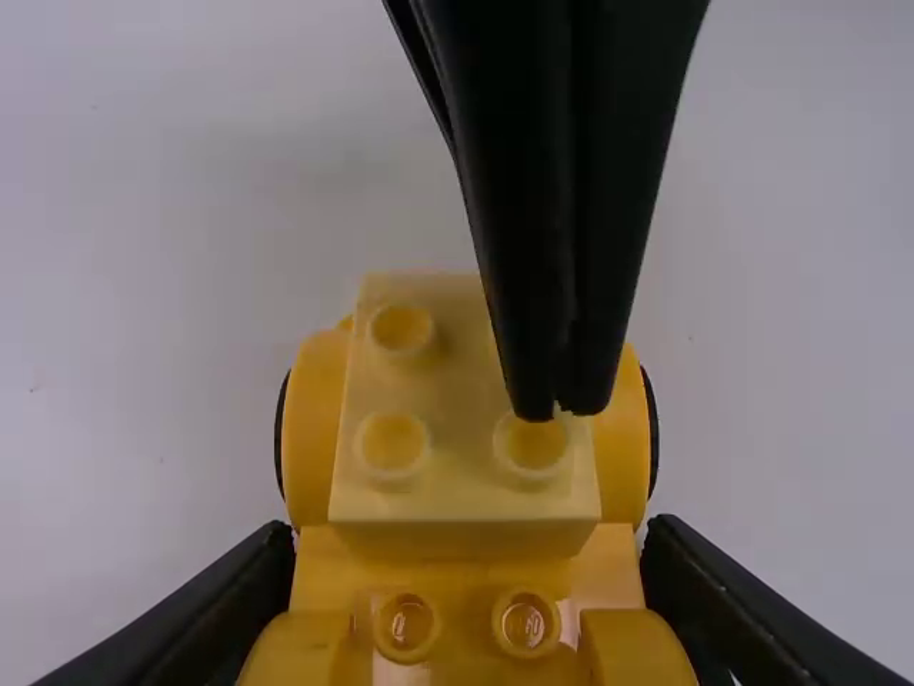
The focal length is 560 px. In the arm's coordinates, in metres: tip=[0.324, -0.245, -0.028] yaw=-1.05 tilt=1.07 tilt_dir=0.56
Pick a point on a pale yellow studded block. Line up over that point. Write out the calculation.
Pale yellow studded block: at (443, 500)
Spot straight below the gripper: (472, 550)
Gap right in the picture ≈ -0.001 m
Gap up in the picture ≈ -0.003 m
Picture right, in the arm's axes = (cos(yaw), sin(yaw)) = (cos(-1.05), sin(-1.05)) = (0.498, -0.867)
Picture up, in the arm's axes = (-sin(yaw), cos(yaw)) = (0.867, 0.498)
Move = gap right × picture right + gap up × picture up = -0.001 × (0.498, -0.867) + (-0.003) × (0.867, 0.498) = (-0.003, -0.001) m
New position = tip + move = (0.324, -0.245) + (-0.003, -0.001) = (0.321, -0.246) m
Length of the move = √((-0.003)² + (-0.001)²) = 0.003 m
Lined up before the move (within 0.02 m)? 0.003 < 0.02, so yes
